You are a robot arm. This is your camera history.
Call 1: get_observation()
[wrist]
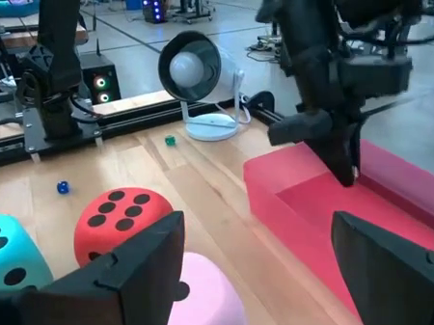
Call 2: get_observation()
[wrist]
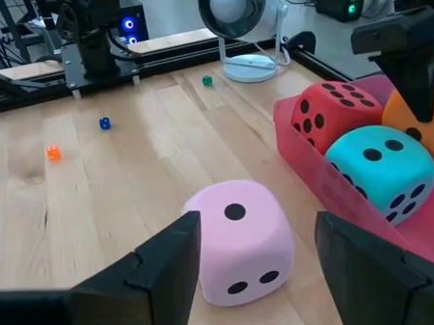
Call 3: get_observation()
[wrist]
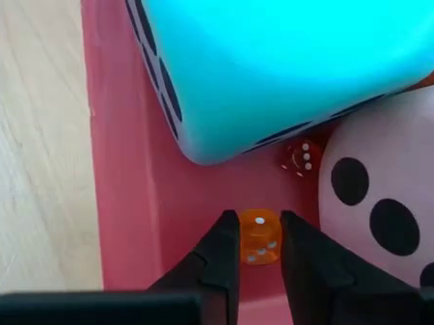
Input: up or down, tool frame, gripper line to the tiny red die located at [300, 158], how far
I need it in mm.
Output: Up by 10 millimeters
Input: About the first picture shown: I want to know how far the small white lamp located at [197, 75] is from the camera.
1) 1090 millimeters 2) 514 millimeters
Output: 2
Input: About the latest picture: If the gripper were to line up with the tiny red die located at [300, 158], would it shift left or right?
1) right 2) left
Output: 1
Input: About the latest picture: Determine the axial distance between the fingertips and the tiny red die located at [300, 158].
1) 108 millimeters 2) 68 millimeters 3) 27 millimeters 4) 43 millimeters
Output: 4
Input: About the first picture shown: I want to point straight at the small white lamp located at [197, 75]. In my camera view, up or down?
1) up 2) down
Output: 1
